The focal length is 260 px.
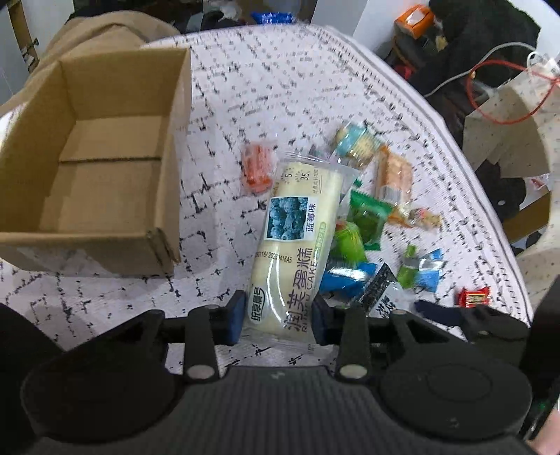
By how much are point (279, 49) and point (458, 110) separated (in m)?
0.592

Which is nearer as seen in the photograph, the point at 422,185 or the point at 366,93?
the point at 422,185

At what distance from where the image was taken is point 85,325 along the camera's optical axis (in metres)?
0.170

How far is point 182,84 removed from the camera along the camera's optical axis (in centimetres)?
17.4

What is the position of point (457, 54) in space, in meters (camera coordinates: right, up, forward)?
(0.505, 0.495, 0.456)

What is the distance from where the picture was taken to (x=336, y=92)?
337 mm

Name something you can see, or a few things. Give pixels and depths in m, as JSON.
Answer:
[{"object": "long cream cake packet", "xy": [294, 245], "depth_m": 0.144}]

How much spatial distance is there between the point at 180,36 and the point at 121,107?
0.738 ft

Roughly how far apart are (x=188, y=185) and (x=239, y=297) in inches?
6.23

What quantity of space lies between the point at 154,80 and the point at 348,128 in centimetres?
22.2

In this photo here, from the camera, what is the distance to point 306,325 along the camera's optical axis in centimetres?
13.5

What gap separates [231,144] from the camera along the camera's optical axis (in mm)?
273

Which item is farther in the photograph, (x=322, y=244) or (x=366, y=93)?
(x=366, y=93)

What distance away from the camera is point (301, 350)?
20.7 cm

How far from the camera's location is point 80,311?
173 millimetres

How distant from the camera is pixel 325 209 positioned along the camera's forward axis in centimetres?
14.8

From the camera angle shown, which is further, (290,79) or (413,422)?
(290,79)

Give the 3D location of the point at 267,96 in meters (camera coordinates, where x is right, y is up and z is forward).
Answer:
(-0.012, 0.177, 0.305)
